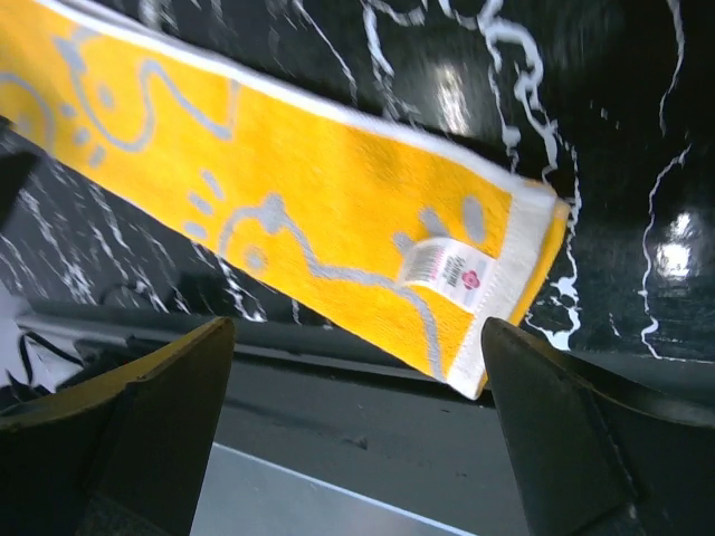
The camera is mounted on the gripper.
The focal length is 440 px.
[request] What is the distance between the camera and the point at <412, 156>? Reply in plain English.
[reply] Close to 7.6 inches.
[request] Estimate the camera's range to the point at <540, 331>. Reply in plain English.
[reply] Roughly 8.1 inches.
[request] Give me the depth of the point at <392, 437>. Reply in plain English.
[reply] 11.8 inches, roughly.
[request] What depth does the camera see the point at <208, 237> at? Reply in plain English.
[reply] Roughly 11.5 inches.
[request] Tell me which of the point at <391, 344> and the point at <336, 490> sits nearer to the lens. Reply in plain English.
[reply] The point at <391, 344> is closest.
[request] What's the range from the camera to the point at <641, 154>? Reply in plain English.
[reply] It's roughly 6.0 inches from the lens.
